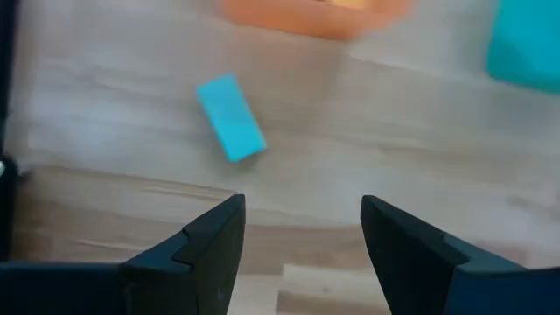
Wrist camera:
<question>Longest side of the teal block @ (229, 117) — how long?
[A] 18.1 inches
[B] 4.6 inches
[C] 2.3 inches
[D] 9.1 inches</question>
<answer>C</answer>
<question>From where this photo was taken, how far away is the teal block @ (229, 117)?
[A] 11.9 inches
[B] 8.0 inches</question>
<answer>B</answer>
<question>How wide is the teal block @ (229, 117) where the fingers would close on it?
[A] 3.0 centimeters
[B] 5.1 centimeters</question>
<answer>A</answer>
